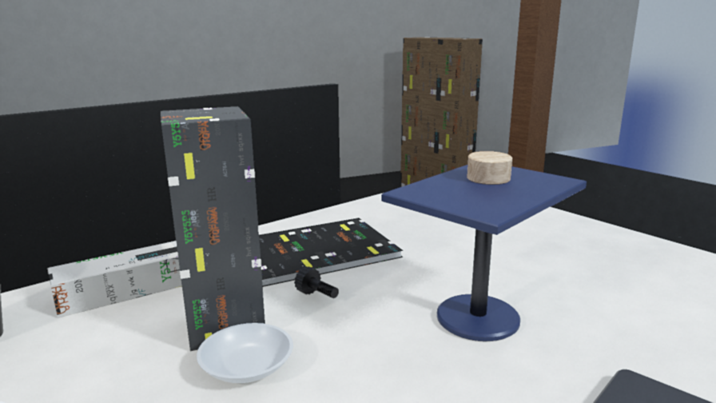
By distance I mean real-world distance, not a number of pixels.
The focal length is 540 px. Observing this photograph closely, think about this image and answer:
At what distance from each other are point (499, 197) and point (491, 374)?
0.486ft

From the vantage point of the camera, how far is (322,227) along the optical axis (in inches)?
29.28

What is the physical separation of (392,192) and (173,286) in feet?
0.93

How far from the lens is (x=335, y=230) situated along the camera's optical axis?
0.73 metres

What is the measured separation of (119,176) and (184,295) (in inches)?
23.46

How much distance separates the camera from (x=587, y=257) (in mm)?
668

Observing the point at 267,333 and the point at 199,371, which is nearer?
the point at 199,371

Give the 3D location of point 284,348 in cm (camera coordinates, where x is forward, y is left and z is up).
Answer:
(46.6, 6.4, -12.7)

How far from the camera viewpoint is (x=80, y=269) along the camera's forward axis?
560 millimetres

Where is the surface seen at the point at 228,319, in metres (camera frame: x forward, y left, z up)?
(0.486, 0.118, -0.107)

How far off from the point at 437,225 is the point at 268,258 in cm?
26.0

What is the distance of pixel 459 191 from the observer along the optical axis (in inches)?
18.68

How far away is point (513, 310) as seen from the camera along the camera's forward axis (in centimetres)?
53.1

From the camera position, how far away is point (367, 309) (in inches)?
21.75

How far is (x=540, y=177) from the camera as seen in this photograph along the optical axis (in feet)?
1.68

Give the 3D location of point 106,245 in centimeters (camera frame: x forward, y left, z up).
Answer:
(99.0, 46.4, -8.2)

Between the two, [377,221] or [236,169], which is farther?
[377,221]

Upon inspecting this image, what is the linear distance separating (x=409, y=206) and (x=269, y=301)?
207 millimetres

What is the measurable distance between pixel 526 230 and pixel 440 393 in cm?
38.5

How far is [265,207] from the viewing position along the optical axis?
1.19 m

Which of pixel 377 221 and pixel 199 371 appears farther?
pixel 377 221
